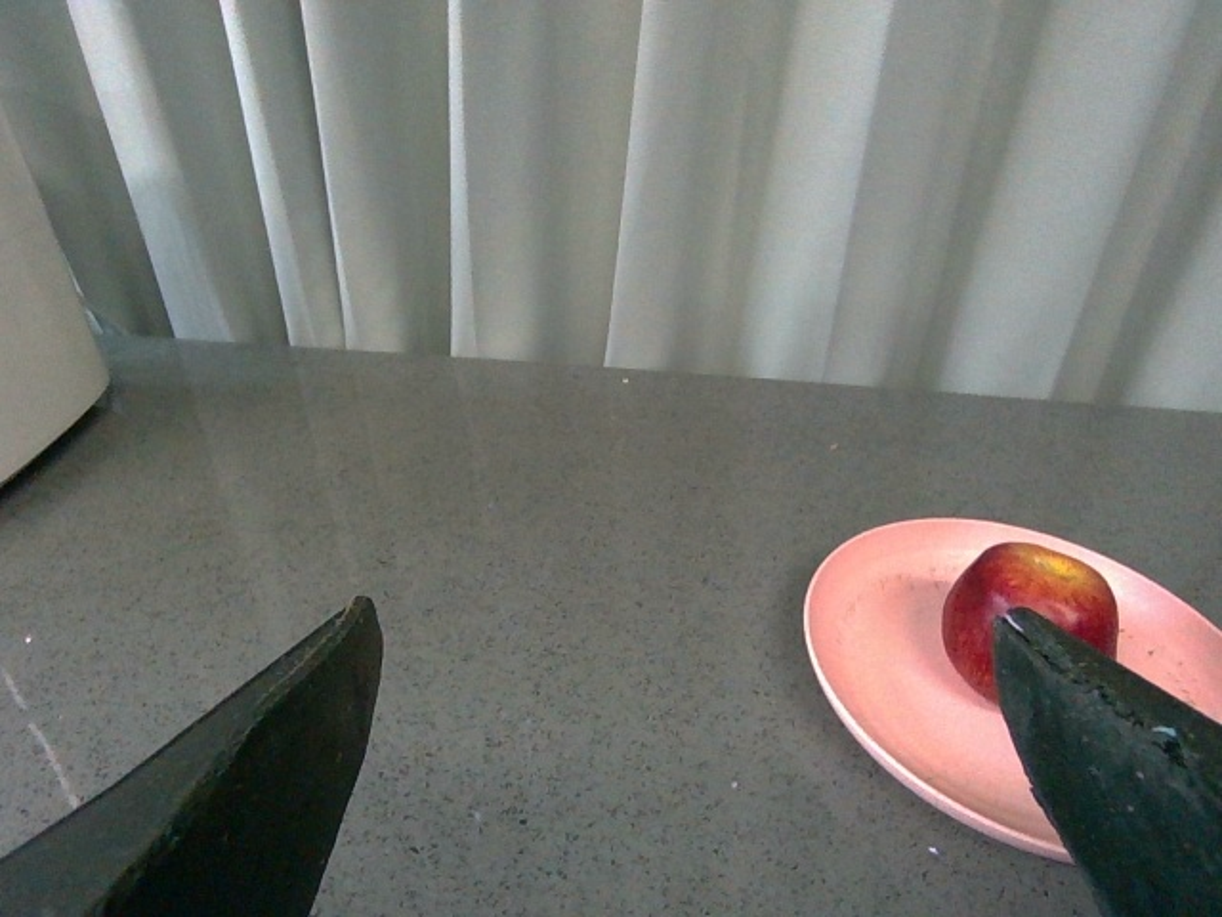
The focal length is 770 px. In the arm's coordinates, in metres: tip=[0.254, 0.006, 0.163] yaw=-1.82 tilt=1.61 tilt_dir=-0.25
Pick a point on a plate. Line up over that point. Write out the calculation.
Plate: at (875, 593)
Where the gripper would land: below the image
Gap right in the image ≈ 0.156 m
Gap up in the image ≈ 0.288 m
Image right, in the arm's axes = (cos(yaw), sin(yaw)) = (cos(-1.82), sin(-1.82)) = (-0.247, -0.969)
Image up, in the arm's axes = (-sin(yaw), cos(yaw)) = (0.969, -0.247)
Move = gap right × image right + gap up × image up = 0.156 × (-0.247, -0.969) + 0.288 × (0.969, -0.247) = (0.241, -0.222) m
Goal = tip + move = (0.254, 0.006) + (0.241, -0.222) = (0.495, -0.216) m
Distance to move = √(0.241² + (-0.222)²) = 0.328 m
Lined up already (within 0.02 m)? 0.328 ≥ 0.02, so no
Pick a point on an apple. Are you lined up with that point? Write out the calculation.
Apple: at (1016, 574)
Where the gripper would land: below the image
Gap right in the image ≈ 0.196 m
Gap up in the image ≈ 0.225 m
Image right, in the arm's axes = (cos(yaw), sin(yaw)) = (cos(-1.82), sin(-1.82)) = (-0.247, -0.969)
Image up, in the arm's axes = (-sin(yaw), cos(yaw)) = (0.969, -0.247)
Move = gap right × image right + gap up × image up = 0.196 × (-0.247, -0.969) + 0.225 × (0.969, -0.247) = (0.170, -0.245) m
Goal = tip + move = (0.254, 0.006) + (0.170, -0.245) = (0.424, -0.239) m
Distance to move = √(0.170² + (-0.245)²) = 0.298 m
Lined up (within 0.02 m)? 0.298 ≥ 0.02, so no
